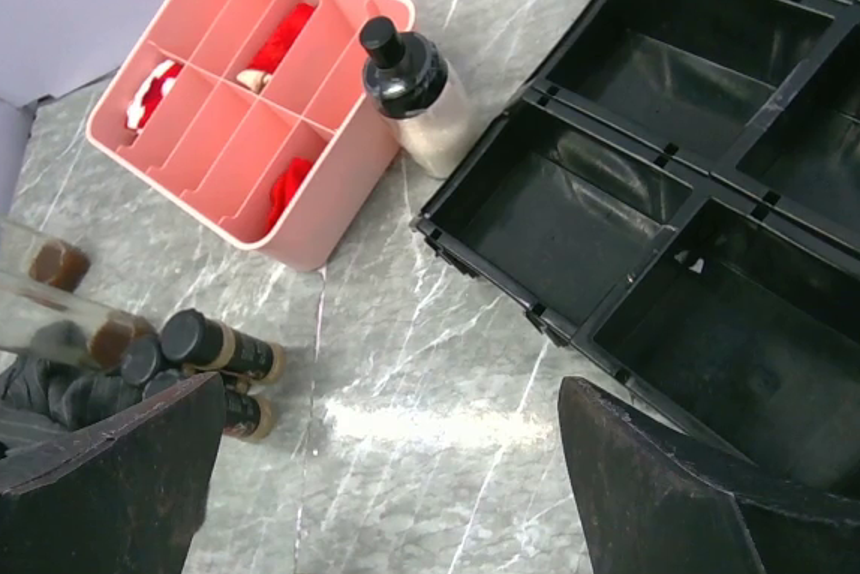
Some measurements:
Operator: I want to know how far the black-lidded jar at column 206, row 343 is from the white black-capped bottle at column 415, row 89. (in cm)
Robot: ~23.2 cm
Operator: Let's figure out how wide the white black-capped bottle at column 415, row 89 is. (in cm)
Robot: ~5.9 cm
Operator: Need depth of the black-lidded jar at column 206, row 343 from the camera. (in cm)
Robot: ~42.7 cm
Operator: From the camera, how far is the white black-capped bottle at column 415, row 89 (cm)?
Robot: ~39.8 cm
